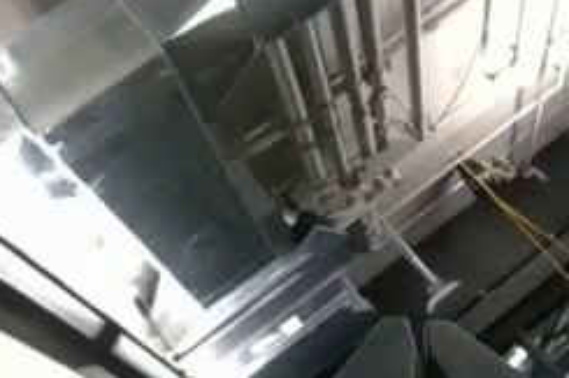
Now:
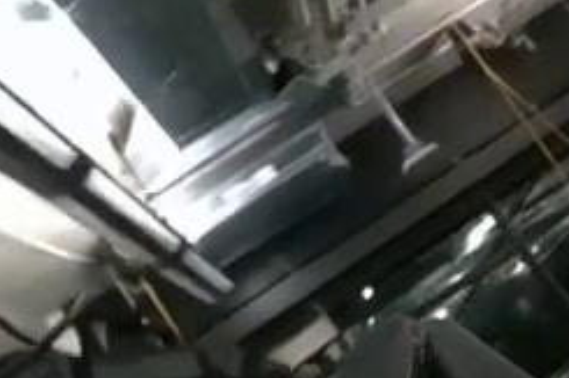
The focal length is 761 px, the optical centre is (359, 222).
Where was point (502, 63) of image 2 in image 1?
[516, 196]
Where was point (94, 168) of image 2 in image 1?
[121, 333]
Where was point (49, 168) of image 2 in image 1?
[78, 337]
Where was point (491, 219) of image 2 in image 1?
[522, 351]
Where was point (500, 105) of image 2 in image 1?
[518, 237]
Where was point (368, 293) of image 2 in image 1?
out of view
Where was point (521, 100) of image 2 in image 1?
[538, 230]
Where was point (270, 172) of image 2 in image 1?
[296, 323]
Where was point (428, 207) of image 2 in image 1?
hidden
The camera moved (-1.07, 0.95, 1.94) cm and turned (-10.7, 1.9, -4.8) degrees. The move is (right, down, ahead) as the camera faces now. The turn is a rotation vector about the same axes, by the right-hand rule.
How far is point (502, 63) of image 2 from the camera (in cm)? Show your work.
Same point in image 1: (516, 196)
Lens distortion: small
Corrected for the turn = (516, 196) rotated by (10.7, -1.9, 4.8) degrees = (501, 64)
Disparity in x = 501 − 502 = -1 px, too small to triangulate
Estimated depth ≈ 580.0 cm
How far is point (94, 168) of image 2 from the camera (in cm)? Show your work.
Same point in image 1: (121, 333)
Lens distortion: small
Corrected for the turn = (121, 333) rotated by (10.7, -1.9, 4.8) degrees = (92, 169)
Disparity in x = 92 − 94 = -2 px, too small to triangulate
Estimated depth ≈ 282.9 cm
